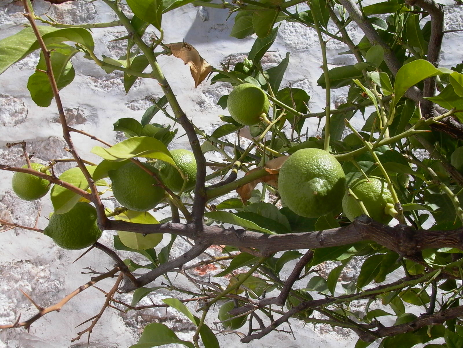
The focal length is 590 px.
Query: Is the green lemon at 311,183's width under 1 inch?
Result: No
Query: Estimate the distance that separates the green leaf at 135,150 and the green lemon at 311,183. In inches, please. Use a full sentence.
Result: As the crow flies, the green leaf at 135,150 to the green lemon at 311,183 is 6.1 inches.
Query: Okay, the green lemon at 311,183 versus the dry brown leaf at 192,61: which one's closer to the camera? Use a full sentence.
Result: Checking the green lemon at 311,183 against the dry brown leaf at 192,61, the one with less depth is the green lemon.
